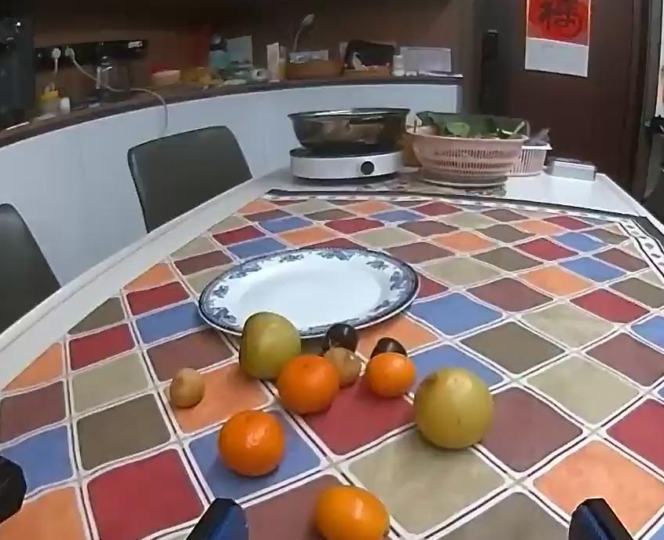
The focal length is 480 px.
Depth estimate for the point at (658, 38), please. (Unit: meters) 1.789 meters
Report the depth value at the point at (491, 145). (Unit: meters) 0.854 meters
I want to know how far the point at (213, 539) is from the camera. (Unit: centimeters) 8.9 centimeters
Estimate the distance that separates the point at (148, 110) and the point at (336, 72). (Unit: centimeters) 105.1 centimeters
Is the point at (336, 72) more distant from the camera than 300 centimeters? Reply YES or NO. NO
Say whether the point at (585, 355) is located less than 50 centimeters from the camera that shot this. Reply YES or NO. YES
